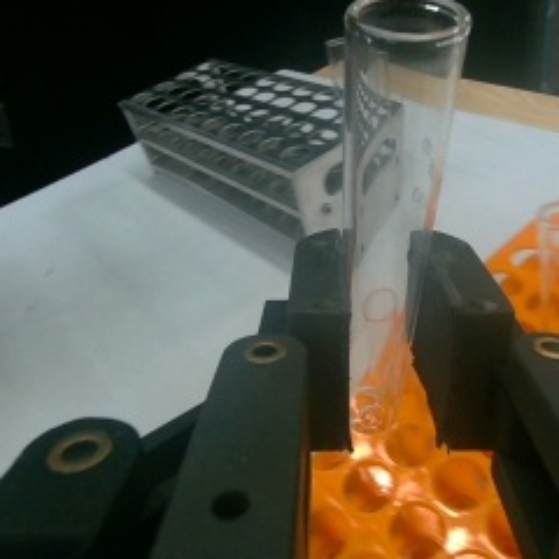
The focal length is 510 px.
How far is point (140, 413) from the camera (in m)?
0.28
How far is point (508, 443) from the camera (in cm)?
7.8
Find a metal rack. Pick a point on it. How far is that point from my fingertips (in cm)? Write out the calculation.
Where the fingertips would meet: pixel (381, 308), depth ≈ 11.2 cm
Metal rack: pixel (257, 129), depth ≈ 34.8 cm
Forward = object depth - fingertip depth = 34.8 - 11.2 = 23.6 cm
Right of the fingertips ≈ -6.7 cm
Down from the fingertips ≈ -11.0 cm
Straight-line distance = sqrt(forward^2 + right^2 + down^2) = sqrt(23.6^2 + (-6.7)^2 + (-11.0)^2) = 26.9 cm
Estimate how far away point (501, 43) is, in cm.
147.4
